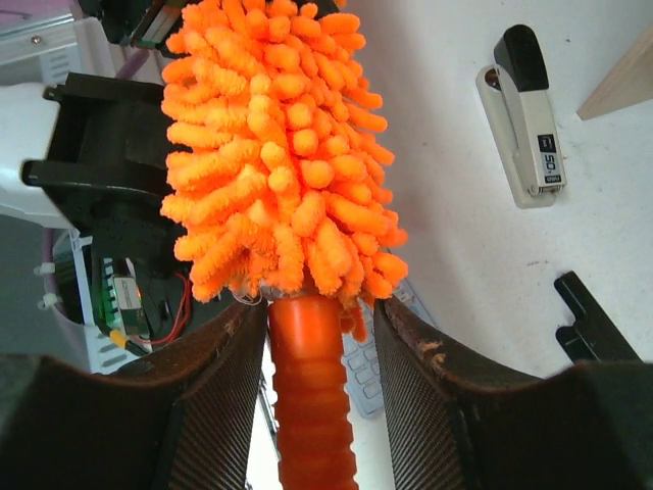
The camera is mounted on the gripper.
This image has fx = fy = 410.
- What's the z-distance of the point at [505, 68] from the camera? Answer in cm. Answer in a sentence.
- Relative to the camera, the point at [505, 68] sits at a depth of 34.0 cm.
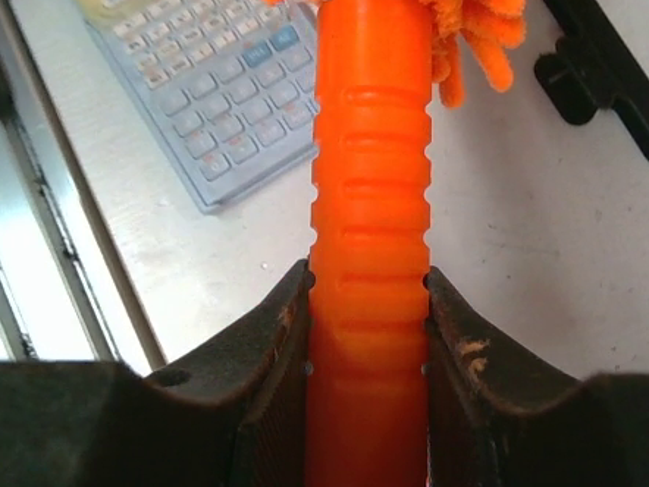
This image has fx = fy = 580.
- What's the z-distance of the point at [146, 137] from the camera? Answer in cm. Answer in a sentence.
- Relative to the camera, the point at [146, 137] sits at a depth of 25.3 cm.
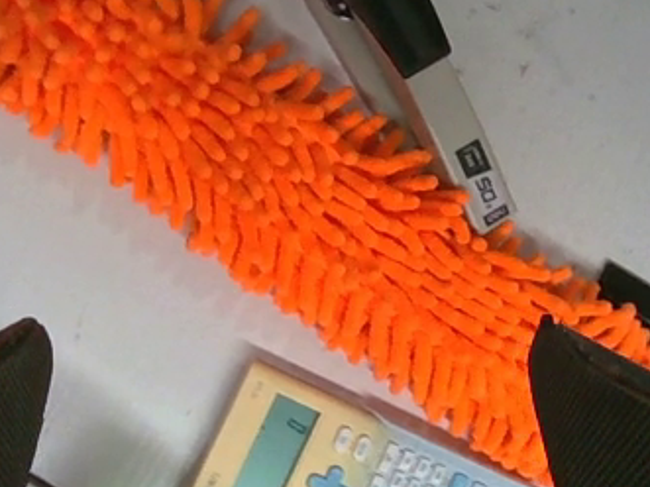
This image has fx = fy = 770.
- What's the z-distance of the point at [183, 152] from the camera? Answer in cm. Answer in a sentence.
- Relative to the camera, the point at [183, 152] sits at a depth of 32.6 cm.
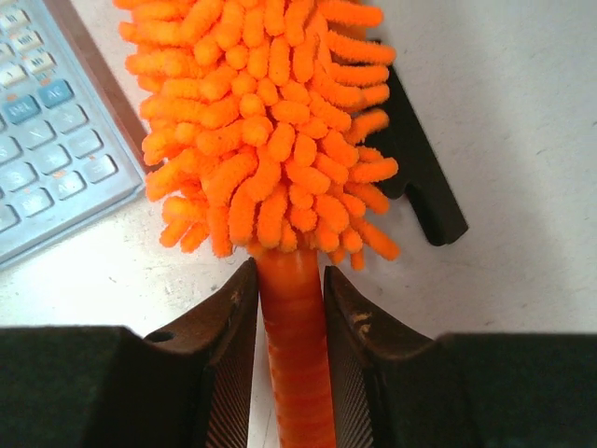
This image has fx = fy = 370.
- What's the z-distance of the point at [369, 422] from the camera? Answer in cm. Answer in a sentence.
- Relative to the camera, the point at [369, 422] sits at a depth of 6.3 cm.
